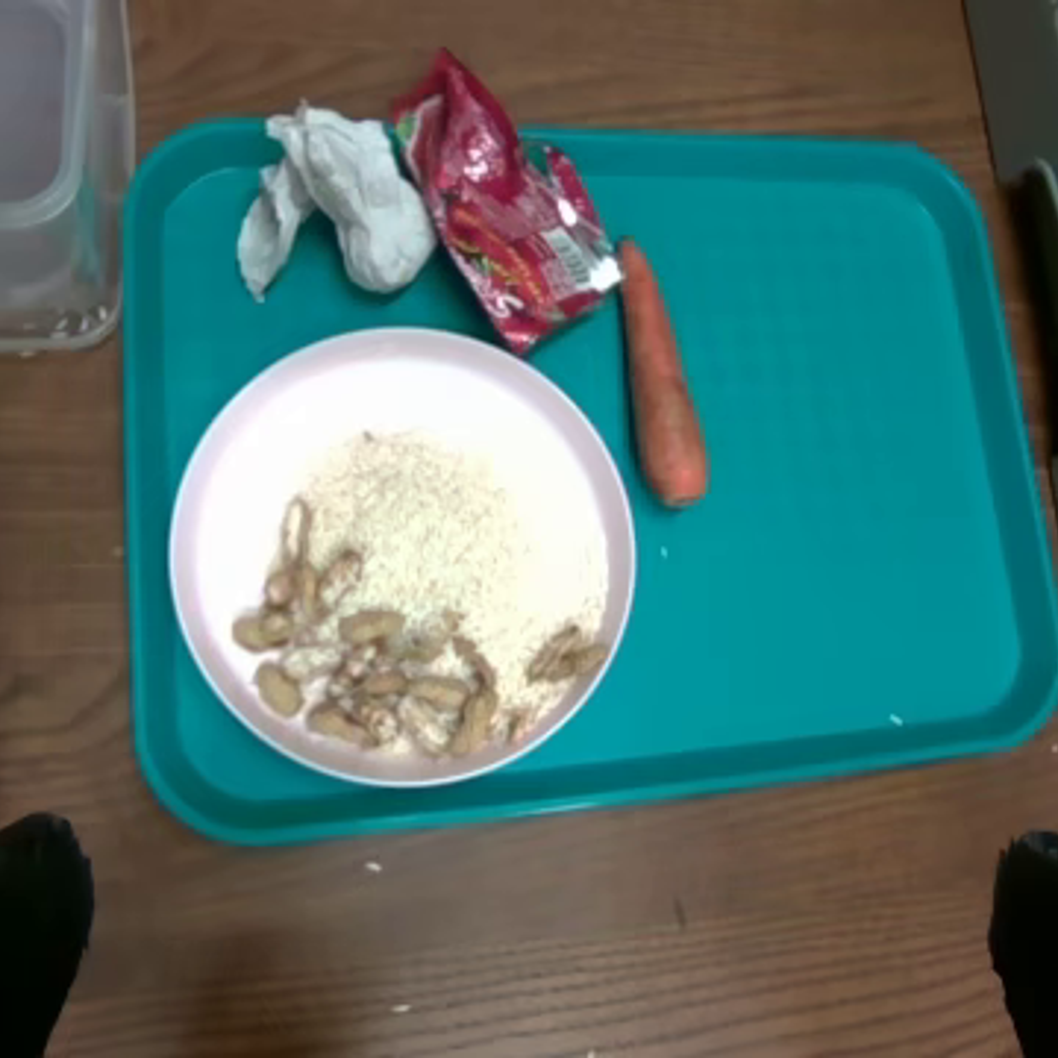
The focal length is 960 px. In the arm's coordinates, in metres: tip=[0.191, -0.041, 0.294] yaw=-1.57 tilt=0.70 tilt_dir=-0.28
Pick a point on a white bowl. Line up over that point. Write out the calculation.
White bowl: at (395, 380)
Spot straight below the gripper: (375, 766)
Error right in the image ≈ 0.002 m
Error up in the image ≈ 0.159 m
Image right, in the arm's axes = (cos(yaw), sin(yaw)) = (cos(-1.57), sin(-1.57)) = (0.001, -1.000)
Image up, in the arm's axes = (-sin(yaw), cos(yaw)) = (1.000, 0.001)
Move = error right × image right + error up × image up = 0.002 × (0.001, -1.000) + 0.159 × (1.000, 0.001) = (0.159, -0.002) m
Goal = tip + move = (0.191, -0.041) + (0.159, -0.002) = (0.350, -0.043) m
Distance to move = √(0.159² + (-0.002)²) = 0.159 m
Already lined up (within 0.02 m)? 0.159 ≥ 0.02, so no
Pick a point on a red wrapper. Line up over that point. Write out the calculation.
Red wrapper: at (512, 207)
Spot straight below the gripper: (375, 766)
Error right in the image ≈ 0.050 m
Error up in the image ≈ 0.243 m
Image right, in the arm's axes = (cos(yaw), sin(yaw)) = (cos(-1.57), sin(-1.57)) = (0.001, -1.000)
Image up, in the arm's axes = (-sin(yaw), cos(yaw)) = (1.000, 0.001)
Move = error right × image right + error up × image up = 0.050 × (0.001, -1.000) + 0.243 × (1.000, 0.001) = (0.243, -0.050) m
Goal = tip + move = (0.191, -0.041) + (0.243, -0.050) = (0.434, -0.091) m
Distance to move = √(0.243² + (-0.050)²) = 0.248 m
Already lined up (within 0.02 m)? 0.248 ≥ 0.02, so no
